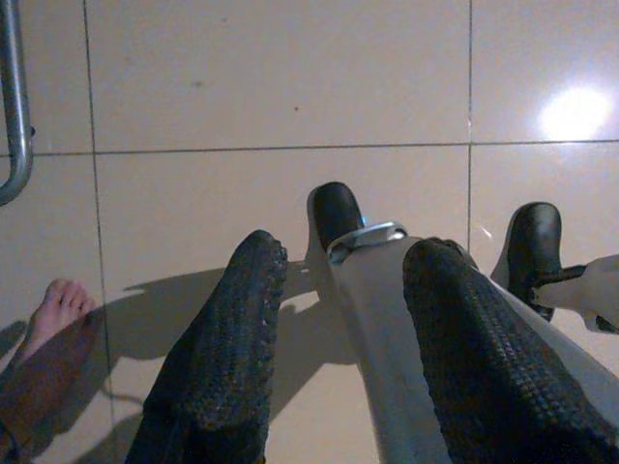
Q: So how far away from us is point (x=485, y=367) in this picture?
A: Roughly 2.5 inches
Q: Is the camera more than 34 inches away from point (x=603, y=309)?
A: No
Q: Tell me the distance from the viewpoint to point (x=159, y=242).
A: Roughly 24.5 inches
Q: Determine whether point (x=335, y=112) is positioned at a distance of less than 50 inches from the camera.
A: Yes
